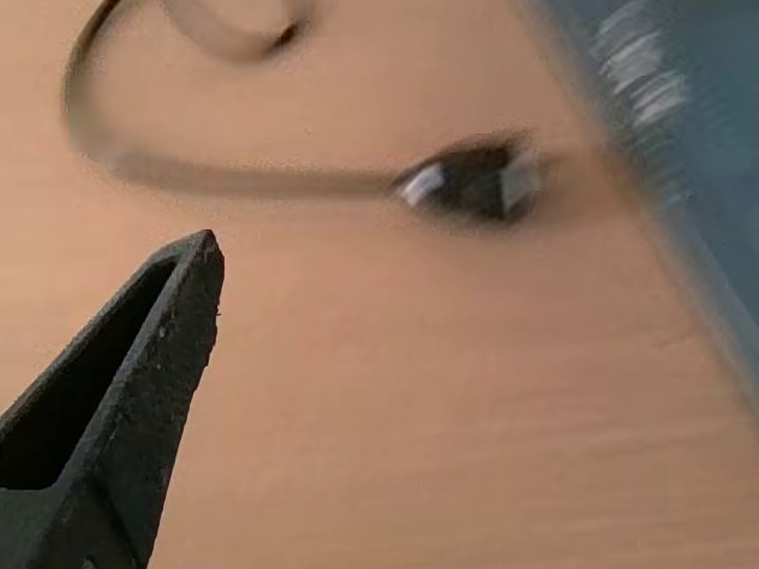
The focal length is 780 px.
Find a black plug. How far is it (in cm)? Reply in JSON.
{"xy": [478, 179], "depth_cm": 28.0}
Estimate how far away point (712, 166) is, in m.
0.24
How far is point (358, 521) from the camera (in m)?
0.24
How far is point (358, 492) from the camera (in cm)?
24.3
